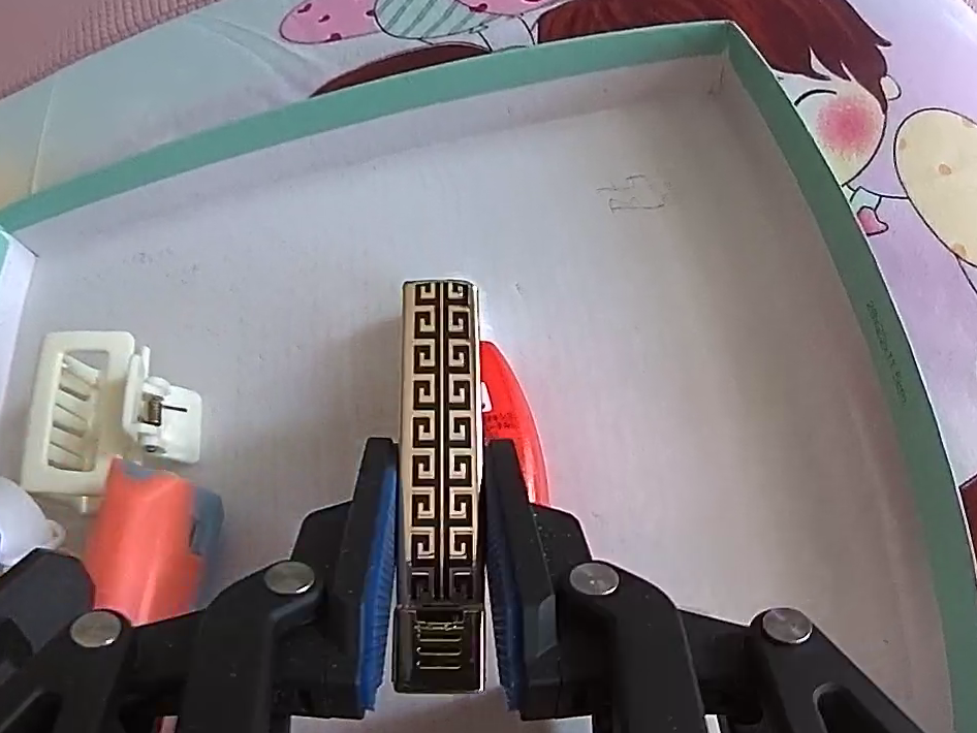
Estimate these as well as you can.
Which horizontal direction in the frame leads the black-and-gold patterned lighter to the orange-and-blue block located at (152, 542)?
left
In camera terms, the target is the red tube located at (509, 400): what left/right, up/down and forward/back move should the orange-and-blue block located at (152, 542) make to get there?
right: 7.9 cm / up: 3.0 cm / forward: 2.3 cm
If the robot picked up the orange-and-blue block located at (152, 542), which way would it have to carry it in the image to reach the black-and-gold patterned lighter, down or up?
up
